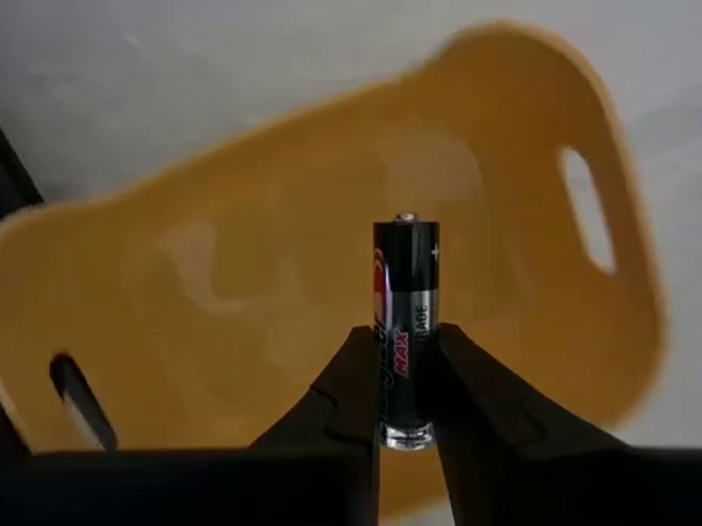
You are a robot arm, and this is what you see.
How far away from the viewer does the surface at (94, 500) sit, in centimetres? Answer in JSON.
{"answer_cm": 3.6}
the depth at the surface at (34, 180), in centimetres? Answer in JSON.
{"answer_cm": 16.7}
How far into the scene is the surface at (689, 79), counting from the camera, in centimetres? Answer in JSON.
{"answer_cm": 16.6}
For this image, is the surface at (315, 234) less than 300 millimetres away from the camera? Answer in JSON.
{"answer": true}
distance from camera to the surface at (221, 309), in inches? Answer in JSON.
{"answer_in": 7.0}
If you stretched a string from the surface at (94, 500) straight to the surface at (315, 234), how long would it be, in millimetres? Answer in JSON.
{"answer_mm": 139}
